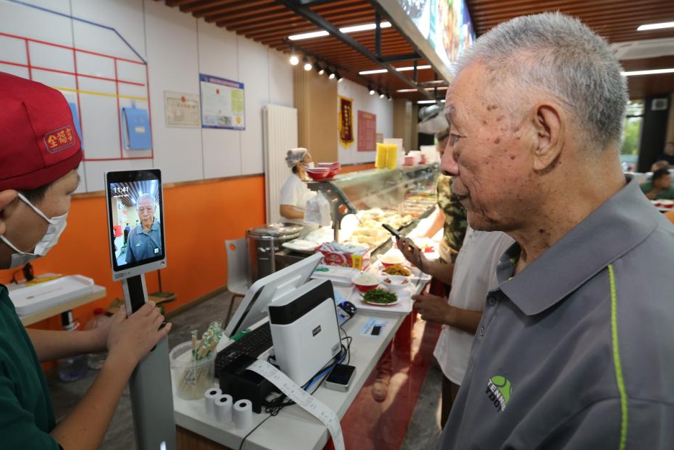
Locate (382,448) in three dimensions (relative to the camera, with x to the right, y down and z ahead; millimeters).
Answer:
(261, 1314, 2329)

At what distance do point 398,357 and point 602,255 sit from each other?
7.70ft

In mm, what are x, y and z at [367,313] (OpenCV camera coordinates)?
(173, 516, 2268)

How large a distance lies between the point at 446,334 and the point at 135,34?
4264 millimetres

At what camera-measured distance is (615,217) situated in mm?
733

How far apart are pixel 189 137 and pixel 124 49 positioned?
48.7 inches

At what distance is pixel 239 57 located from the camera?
5422 millimetres

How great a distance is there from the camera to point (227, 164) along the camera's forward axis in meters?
5.39

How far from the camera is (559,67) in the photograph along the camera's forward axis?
2.44 ft

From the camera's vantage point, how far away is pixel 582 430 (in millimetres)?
607

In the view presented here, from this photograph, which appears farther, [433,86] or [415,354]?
[433,86]

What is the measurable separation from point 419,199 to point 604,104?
201 inches

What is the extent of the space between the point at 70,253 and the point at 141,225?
3058 millimetres

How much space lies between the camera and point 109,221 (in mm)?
1013

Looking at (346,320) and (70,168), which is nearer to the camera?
(70,168)

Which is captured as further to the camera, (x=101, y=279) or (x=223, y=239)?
(x=223, y=239)

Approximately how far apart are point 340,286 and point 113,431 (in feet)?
6.72

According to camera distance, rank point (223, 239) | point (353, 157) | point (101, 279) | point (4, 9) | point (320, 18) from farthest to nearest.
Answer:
point (353, 157) → point (223, 239) → point (101, 279) → point (4, 9) → point (320, 18)

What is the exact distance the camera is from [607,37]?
6.09 m

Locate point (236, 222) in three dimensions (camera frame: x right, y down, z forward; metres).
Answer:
(-1.56, -0.06, 5.67)

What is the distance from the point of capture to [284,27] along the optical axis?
507 centimetres

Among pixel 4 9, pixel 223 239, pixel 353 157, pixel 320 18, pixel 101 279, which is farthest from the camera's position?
pixel 353 157

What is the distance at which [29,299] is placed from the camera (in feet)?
8.90
